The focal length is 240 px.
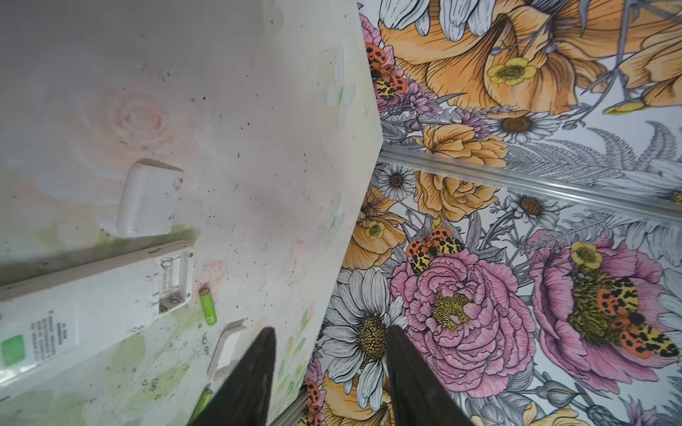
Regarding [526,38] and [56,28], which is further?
[526,38]

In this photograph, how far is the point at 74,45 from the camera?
0.12 metres

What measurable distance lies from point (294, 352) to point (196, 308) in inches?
13.36

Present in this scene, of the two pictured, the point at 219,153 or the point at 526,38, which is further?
the point at 526,38

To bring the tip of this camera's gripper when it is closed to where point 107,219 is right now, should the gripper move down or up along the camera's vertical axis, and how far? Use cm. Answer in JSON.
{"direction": "up", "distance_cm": 4.2}

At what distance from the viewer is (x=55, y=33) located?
4.67 inches

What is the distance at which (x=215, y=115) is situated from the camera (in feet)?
0.68

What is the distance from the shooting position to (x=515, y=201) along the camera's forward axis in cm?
66.7

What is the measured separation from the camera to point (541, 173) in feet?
2.04

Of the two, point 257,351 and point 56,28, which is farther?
point 56,28

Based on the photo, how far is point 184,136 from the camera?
18.9 centimetres

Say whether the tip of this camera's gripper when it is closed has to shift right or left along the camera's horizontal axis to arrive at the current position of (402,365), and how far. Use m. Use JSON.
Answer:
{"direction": "right", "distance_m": 0.025}

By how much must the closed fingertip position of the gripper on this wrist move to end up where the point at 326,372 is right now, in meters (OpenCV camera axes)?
(-0.015, 0.412, 0.614)

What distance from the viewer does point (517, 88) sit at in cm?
42.0

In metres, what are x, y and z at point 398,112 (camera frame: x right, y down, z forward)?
(0.166, -0.220, 0.607)

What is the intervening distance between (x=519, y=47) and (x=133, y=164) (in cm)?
49.7

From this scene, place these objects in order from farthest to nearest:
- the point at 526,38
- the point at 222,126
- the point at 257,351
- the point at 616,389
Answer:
the point at 616,389 → the point at 526,38 → the point at 222,126 → the point at 257,351

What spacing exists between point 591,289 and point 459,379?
1.233ft

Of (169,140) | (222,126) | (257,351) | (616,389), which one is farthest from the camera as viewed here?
(616,389)

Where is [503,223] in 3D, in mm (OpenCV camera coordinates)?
(476, 48, 663)

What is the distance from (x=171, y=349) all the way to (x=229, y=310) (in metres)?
0.07

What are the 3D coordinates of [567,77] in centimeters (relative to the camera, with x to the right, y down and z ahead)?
(36.6, -18.5, 37.1)

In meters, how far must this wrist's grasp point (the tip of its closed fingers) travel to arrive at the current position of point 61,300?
0.15

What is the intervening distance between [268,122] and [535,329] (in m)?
0.75

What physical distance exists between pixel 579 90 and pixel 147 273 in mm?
614

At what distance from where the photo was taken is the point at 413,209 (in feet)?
2.46

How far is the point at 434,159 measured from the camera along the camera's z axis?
73.8 cm
